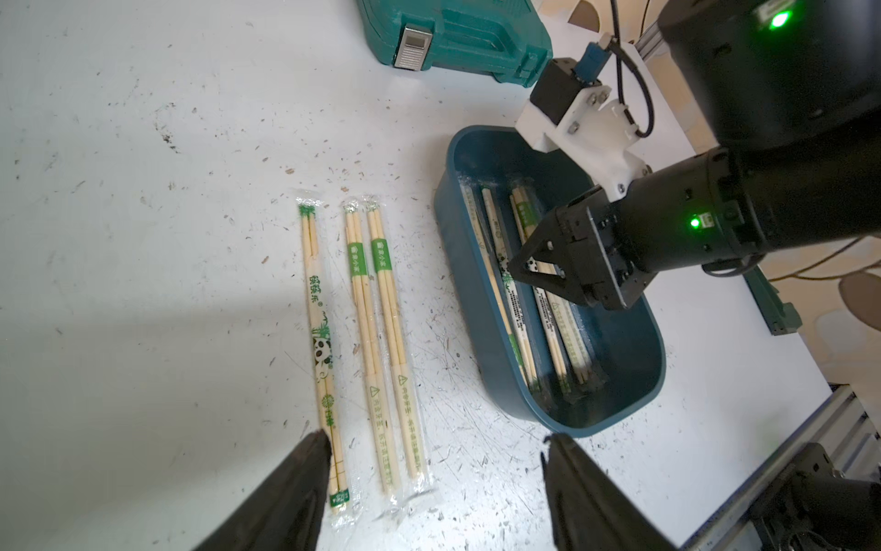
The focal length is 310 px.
Q: Specify the displacement of the fingertips to the green tool case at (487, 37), resolved along the gripper's left-right, up-down and forward-back axes. Reply in plain English.
A: The arm brings its fingertips to the green tool case by translating the gripper 0.062 metres to the right, 0.163 metres up and 0.414 metres forward.
